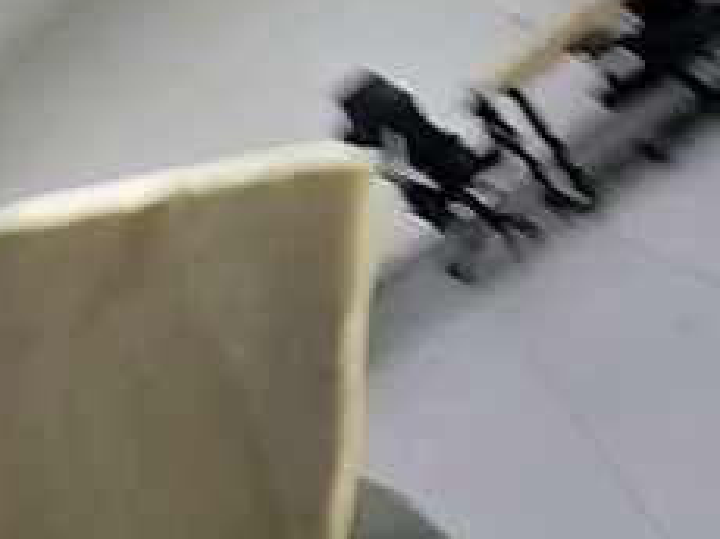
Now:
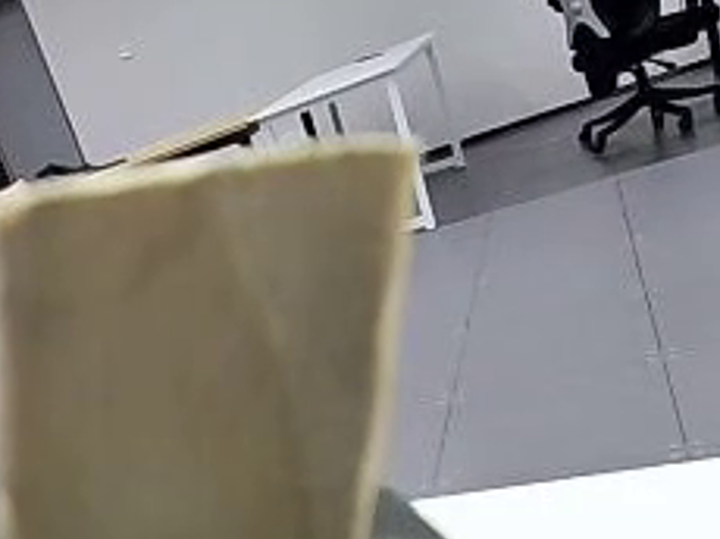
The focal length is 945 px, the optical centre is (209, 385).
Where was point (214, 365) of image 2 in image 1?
moved
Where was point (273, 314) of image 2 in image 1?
moved
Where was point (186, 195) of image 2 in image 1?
moved
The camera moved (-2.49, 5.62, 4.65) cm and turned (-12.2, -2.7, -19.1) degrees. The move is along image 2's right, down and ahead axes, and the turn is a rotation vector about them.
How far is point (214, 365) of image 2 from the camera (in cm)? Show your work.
Same point in image 1: it moved, so can't triangulate
Depth: about 5.9 cm
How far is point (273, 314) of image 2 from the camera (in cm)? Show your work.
Same point in image 1: it moved, so can't triangulate
Depth: about 5.9 cm
